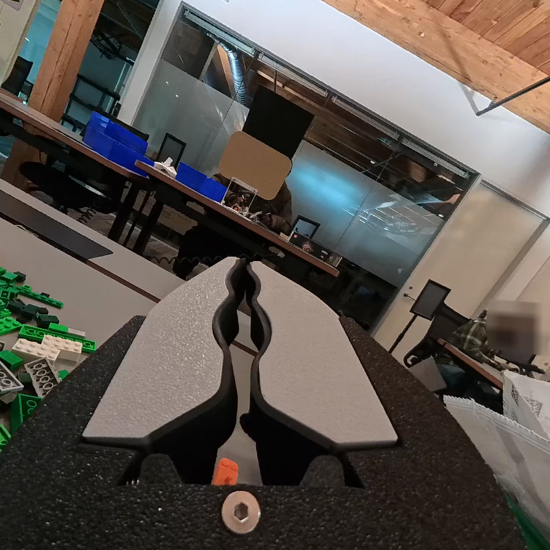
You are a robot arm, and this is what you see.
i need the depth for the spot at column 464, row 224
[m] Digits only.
4.0
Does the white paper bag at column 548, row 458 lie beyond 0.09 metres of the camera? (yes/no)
Yes.
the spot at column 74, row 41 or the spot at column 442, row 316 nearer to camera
spot at column 74, row 41
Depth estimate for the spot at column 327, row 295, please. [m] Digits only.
4.2
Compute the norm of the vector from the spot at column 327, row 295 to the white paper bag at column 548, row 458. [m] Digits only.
4.1
